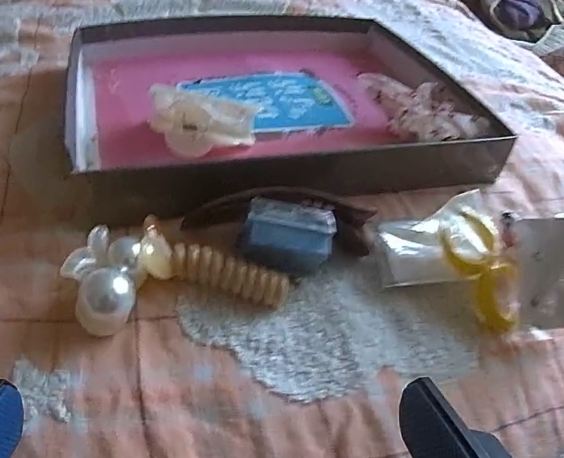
camera to the point at 423,311 distance pls
No need to be exact.
about 24 cm
What's the camera depth reading for the point at 424,62? No need to be exact.
about 40 cm
Which one's further back, the point at 192,319 or the point at 352,454?
the point at 192,319
Checking: how far is the point at 489,80 from the point at 192,319? No need to be exact.
about 46 cm
Which has the larger distance to the camera, the point at 489,80 or the point at 175,281?
the point at 489,80
How much distance lies between the point at 302,248 and the point at 175,281, point to point? No need to be exact.
about 6 cm
What's the distance from my viewpoint to the point at 302,248? No need to be exact.
about 23 cm
